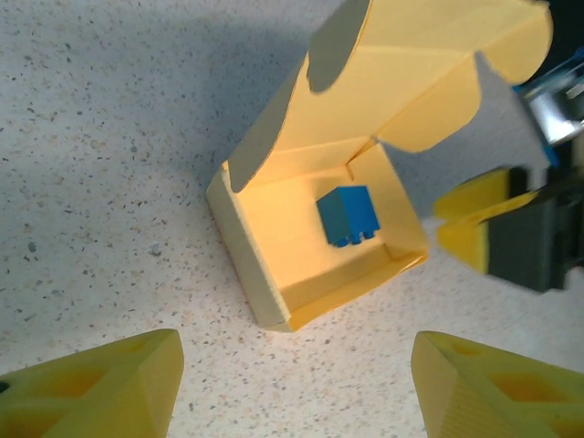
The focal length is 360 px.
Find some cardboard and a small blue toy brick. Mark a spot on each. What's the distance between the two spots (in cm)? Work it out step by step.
Cardboard: at (386, 72), depth ≈ 20.0 cm
Small blue toy brick: at (349, 221), depth ≈ 27.0 cm
Gap in the image plane ≈ 8.5 cm
Depth gap = 27.0 - 20.0 = 7.0 cm
Straight-line distance = sqrt(gap in the image plane^2 + depth gap^2) = sqrt(8.5^2 + 7.0^2) = 11.0 cm
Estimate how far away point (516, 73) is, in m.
0.23
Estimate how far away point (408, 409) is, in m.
0.28
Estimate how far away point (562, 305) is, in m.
0.45
